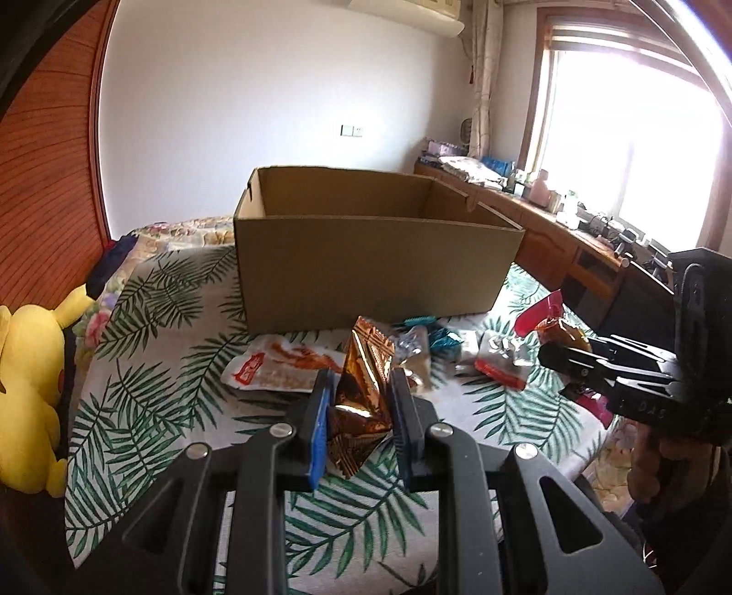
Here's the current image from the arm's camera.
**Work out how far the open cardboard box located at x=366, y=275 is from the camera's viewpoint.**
256 mm.

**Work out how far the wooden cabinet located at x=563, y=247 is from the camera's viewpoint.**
1096 mm.

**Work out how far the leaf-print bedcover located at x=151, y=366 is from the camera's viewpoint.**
206 mm.

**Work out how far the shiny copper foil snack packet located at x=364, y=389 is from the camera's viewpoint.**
104 mm.

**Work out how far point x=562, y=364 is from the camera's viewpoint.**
152 mm.

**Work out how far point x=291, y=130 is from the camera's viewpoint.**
1638 mm.

